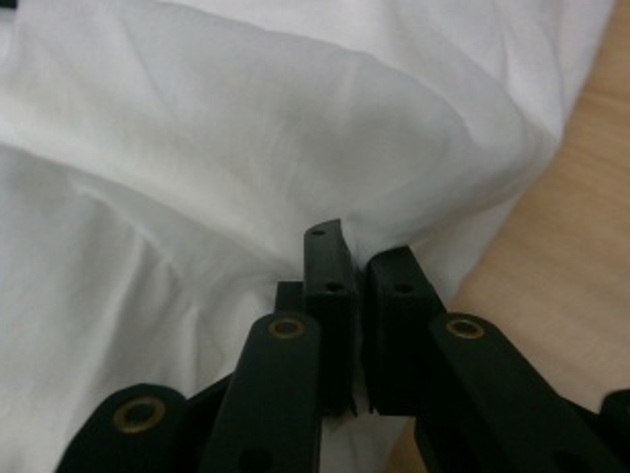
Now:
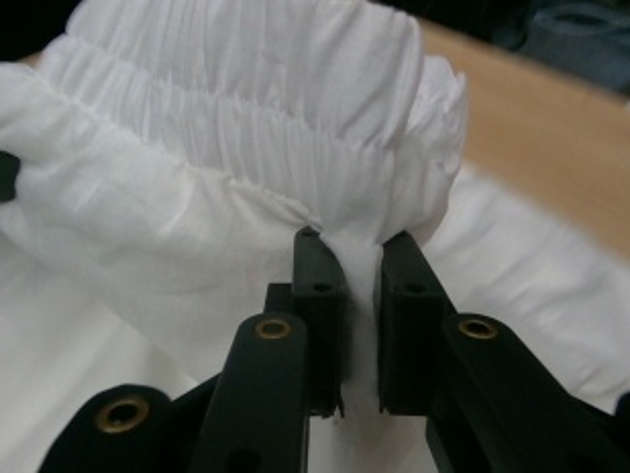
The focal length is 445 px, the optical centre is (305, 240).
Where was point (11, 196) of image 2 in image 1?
moved
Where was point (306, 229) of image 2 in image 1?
moved
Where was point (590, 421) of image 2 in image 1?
on the gripper
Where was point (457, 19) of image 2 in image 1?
out of view
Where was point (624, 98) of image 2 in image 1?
out of view
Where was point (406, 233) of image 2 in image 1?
moved
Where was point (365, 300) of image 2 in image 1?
moved
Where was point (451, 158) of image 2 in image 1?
moved
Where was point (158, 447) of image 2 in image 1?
on the gripper
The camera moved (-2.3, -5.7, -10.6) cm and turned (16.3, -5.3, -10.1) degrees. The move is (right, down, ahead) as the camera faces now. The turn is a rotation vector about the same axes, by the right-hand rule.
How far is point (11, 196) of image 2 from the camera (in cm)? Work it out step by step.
In image 1: it moved, so can't triangulate
Depth ≈ 16.3 cm
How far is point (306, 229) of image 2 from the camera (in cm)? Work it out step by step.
In image 1: it moved, so can't triangulate
Depth ≈ 12.1 cm
